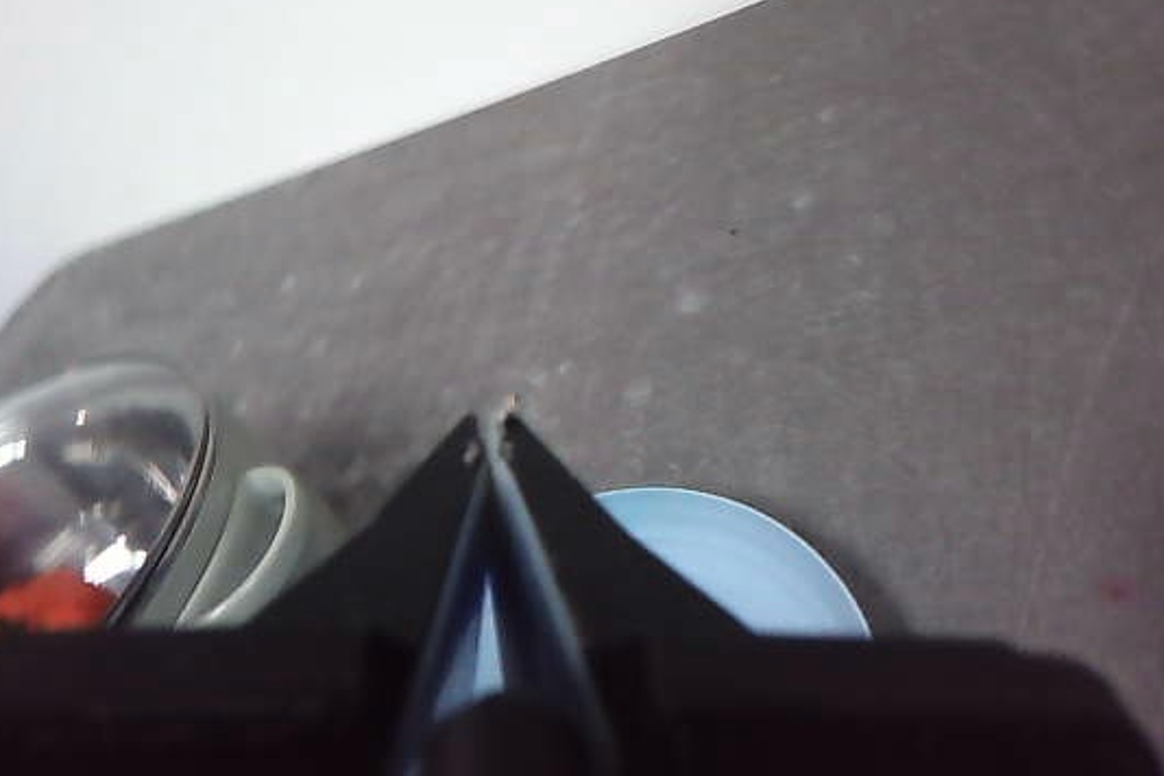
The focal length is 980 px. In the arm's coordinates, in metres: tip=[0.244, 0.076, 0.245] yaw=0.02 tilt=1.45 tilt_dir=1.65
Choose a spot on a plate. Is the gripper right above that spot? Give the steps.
Plate: pixel (735, 570)
Spot straight below the gripper: below the picture
Gap right in the picture ≈ -0.001 m
Gap up in the picture ≈ 0.162 m
Picture right, in the arm's axes = (cos(yaw), sin(yaw)) = (cos(0.02), sin(0.02)) = (1.000, 0.020)
Picture up, in the arm's axes = (-sin(yaw), cos(yaw)) = (-0.020, 1.000)
Move = gap right × picture right + gap up × picture up = -0.001 × (1.000, 0.020) + 0.162 × (-0.020, 1.000) = (-0.004, 0.162) m
Target = tip + move = (0.244, 0.076) + (-0.004, 0.162) = (0.240, 0.238) m
Distance to move = √((-0.004)² + 0.162²) = 0.162 m
Lined up (within 0.02 m)? 0.162 ≥ 0.02, so no
